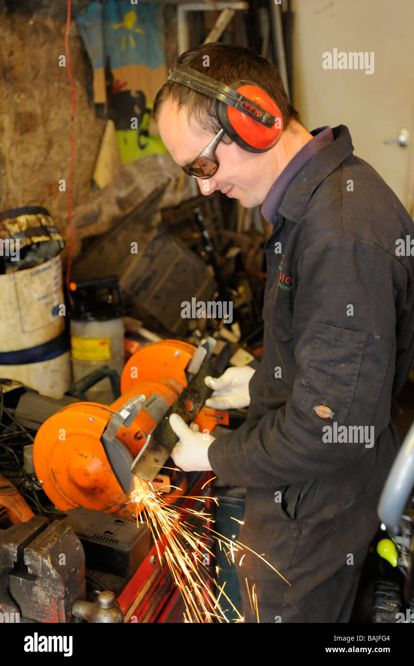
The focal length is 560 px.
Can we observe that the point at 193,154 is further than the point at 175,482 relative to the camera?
No

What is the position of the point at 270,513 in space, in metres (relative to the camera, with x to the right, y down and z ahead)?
(0.21, 0.59, 1.83)

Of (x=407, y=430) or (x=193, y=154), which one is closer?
(x=193, y=154)

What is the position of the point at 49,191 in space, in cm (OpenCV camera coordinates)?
(-106, -94, 374)

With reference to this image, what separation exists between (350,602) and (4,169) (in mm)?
2817

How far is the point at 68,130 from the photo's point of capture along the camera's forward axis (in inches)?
152

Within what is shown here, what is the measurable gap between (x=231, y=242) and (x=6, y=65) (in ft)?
9.68

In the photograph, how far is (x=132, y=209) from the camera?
4258 mm

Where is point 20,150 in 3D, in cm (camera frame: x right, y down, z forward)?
(-112, -110, 337)

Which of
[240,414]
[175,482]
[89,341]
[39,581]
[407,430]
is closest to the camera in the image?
[39,581]

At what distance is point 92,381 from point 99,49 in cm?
270

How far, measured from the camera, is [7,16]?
314 centimetres

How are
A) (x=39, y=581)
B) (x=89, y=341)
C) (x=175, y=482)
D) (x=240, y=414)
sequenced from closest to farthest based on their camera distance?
(x=39, y=581) < (x=175, y=482) < (x=240, y=414) < (x=89, y=341)

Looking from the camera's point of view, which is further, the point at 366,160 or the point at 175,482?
the point at 366,160

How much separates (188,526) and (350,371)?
1.14m

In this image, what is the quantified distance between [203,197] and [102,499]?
399cm

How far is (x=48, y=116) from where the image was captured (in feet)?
11.8

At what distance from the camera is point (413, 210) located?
5.99m

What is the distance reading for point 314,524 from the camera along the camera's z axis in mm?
1743

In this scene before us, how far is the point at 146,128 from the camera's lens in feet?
15.9

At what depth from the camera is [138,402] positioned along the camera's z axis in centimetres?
180

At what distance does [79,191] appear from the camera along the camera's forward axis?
4.11m

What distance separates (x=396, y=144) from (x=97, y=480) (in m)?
5.19
